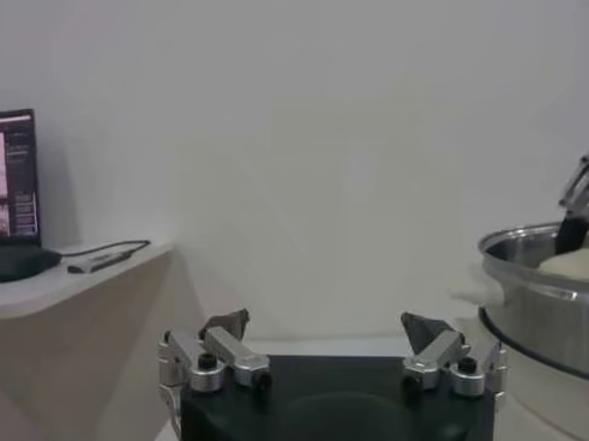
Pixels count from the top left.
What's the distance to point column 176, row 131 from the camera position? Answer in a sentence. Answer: I'd estimate 71.7 cm.
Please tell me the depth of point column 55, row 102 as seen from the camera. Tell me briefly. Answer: 75.0 cm from the camera.
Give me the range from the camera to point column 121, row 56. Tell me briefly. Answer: Approximately 71.7 cm.
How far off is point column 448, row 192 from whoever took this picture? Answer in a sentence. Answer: Point column 448, row 192 sits about 65.4 cm away.
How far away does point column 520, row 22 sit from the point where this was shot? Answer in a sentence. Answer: It's roughly 60.5 cm from the lens.
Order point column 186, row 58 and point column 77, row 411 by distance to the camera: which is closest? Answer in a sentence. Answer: Point column 186, row 58 sits closer.
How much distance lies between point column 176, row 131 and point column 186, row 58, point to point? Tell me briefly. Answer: 12.7 cm
